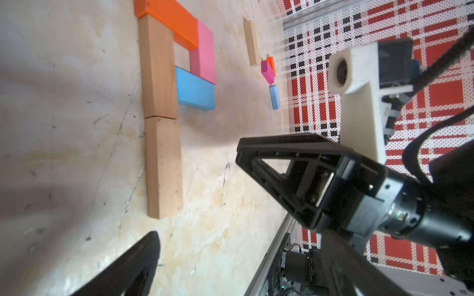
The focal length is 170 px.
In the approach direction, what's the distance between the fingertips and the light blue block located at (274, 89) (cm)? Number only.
41.3
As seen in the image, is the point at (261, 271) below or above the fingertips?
Below.
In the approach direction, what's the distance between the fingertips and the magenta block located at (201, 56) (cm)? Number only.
14.3
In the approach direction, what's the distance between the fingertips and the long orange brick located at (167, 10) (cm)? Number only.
11.5
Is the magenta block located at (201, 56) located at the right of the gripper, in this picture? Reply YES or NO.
NO.
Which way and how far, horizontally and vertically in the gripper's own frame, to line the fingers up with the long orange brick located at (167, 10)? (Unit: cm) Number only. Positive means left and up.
6.3, 12.1
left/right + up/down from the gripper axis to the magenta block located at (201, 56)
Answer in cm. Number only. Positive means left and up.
4.2, 8.8
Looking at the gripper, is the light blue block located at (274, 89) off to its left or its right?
right
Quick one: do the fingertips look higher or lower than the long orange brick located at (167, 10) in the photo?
Lower.
